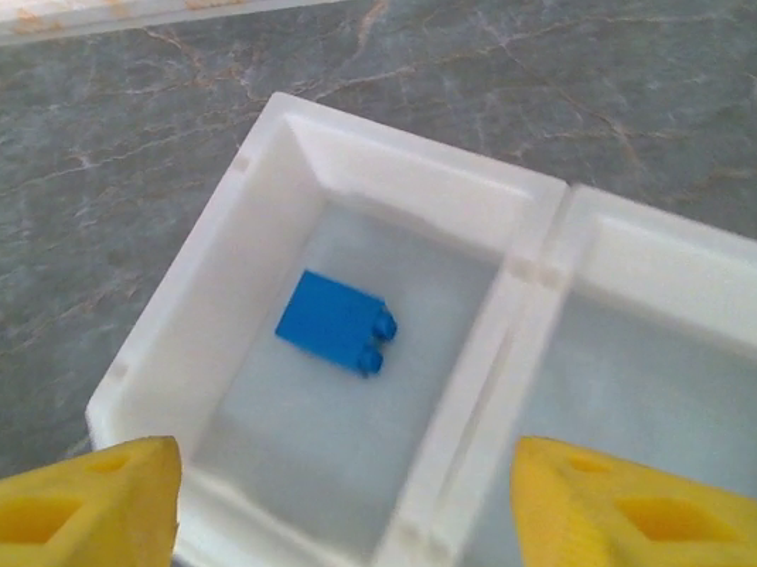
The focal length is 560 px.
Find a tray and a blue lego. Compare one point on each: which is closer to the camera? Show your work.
Tray: pixel (191, 275), depth ≈ 20.6 cm
Blue lego: pixel (337, 324), depth ≈ 23.1 cm
Compare the depths: 20.6 < 23.1
Answer: tray
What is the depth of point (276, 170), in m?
0.231
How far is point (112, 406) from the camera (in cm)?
19.3
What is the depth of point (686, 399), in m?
0.222
